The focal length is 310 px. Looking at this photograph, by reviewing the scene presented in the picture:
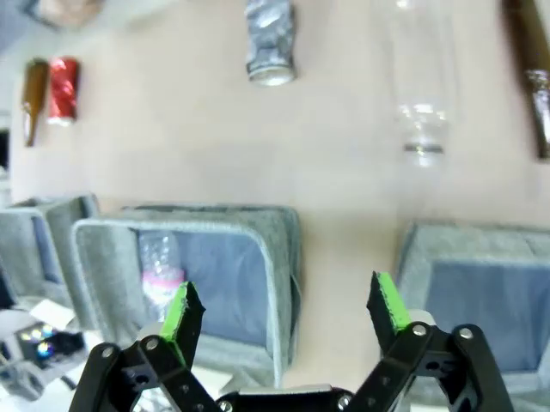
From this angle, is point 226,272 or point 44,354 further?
point 44,354

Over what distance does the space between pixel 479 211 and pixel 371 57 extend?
21.2cm

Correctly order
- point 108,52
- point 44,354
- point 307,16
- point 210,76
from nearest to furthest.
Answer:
point 307,16 → point 210,76 → point 108,52 → point 44,354

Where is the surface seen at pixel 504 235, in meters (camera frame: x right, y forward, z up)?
(0.231, 0.256, -0.024)

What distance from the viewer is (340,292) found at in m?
0.36

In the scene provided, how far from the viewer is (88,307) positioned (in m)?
0.45

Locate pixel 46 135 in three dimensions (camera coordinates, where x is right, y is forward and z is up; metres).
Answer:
(-0.475, 0.520, 0.160)

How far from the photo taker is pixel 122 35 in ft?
1.40

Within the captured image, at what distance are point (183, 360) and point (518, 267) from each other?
0.36 m

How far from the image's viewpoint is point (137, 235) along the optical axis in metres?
0.45

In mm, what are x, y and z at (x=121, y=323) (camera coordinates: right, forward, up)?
(-243, 438, -177)

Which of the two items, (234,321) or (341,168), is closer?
(341,168)

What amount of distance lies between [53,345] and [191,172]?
2.07 metres

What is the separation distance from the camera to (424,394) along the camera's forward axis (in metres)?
0.33

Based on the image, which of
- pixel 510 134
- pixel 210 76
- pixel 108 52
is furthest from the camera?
pixel 108 52

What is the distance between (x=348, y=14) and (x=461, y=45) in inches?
5.43

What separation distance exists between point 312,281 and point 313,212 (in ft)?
0.28

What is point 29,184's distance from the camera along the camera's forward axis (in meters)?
0.56

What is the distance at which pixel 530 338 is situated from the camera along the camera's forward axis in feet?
0.93

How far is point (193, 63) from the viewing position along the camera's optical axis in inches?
15.29

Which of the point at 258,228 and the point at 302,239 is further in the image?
the point at 302,239

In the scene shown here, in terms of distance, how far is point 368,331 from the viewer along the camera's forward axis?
361 mm

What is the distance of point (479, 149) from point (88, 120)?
58.9 centimetres
